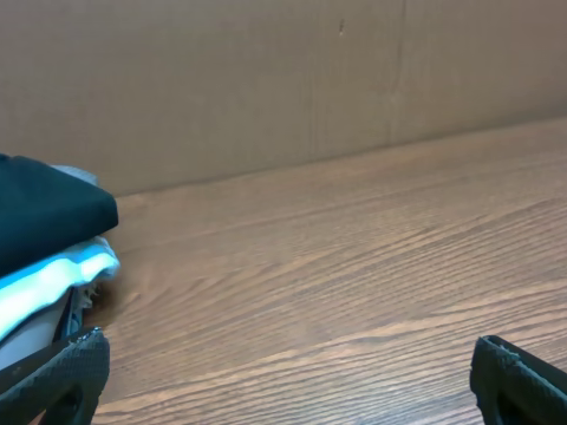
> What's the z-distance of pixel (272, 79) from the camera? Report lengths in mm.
560 mm from the camera.
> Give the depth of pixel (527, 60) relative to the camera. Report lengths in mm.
Depth: 664 mm.
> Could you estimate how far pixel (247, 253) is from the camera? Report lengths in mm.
I'd estimate 434 mm.
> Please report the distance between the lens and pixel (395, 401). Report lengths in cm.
It's roughly 26.0 cm from the lens.
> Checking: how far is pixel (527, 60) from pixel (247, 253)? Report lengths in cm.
Just about 61.3 cm.
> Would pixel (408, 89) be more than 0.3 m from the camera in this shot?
Yep
